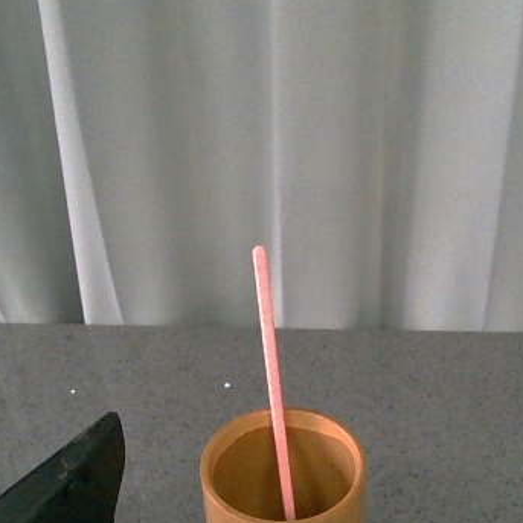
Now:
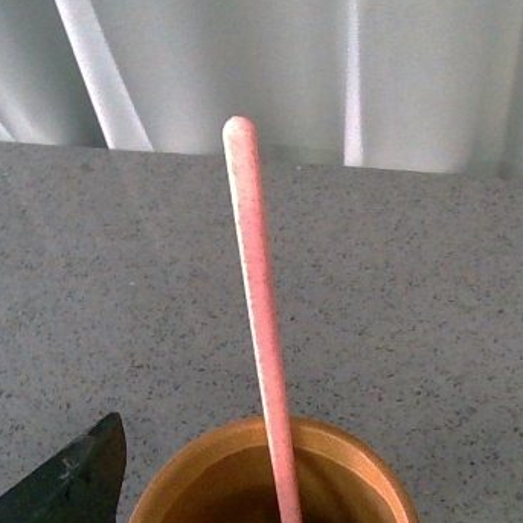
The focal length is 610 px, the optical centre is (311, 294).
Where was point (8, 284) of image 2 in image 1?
[16, 418]
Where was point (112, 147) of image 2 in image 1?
[89, 322]
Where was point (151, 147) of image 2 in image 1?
[122, 321]
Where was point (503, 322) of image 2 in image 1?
[393, 413]
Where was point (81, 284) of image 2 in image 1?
[78, 413]
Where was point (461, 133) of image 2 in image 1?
[350, 300]
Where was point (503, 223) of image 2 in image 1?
[386, 356]
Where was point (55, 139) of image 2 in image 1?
[41, 319]
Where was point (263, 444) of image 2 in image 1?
[267, 424]
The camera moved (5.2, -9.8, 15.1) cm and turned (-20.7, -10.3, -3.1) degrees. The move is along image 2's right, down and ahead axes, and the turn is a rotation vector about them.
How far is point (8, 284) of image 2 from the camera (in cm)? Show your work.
In image 1: (16, 418)
Lens distortion: small
Without the rotation = (16, 418) rotated by (20.7, 10.3, 3.1) degrees = (143, 182)
Disparity in x = 143 − 8 = 135 px
Pixels from centre = 143 − 311 = -168 px
Depth = (focal length × move right − pixels from centre × move ahead) ÷ disparity = (610 × 5.2 − (-168) × 15.1) ÷ 135 = (3172 − (-2536.8)) ÷ 135 = 5708.8 ÷ 135 = 42.3 cm
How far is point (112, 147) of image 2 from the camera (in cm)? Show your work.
In image 1: (89, 322)
Lens distortion: small
Without the rotation = (89, 322) rotated by (20.7, 10.3, 3.1) degrees = (204, 89)
Disparity in x = 204 − 112 = 92 px
Pixels from centre = 204 − 311 = -107 px
Depth = (focal length × move right − pixels from centre × move ahead) ÷ disparity = (610 × 5.2 − (-107) × 15.1) ÷ 92 = (3172 − (-1615.7)) ÷ 92 = 4787.7 ÷ 92 = 52.0 cm
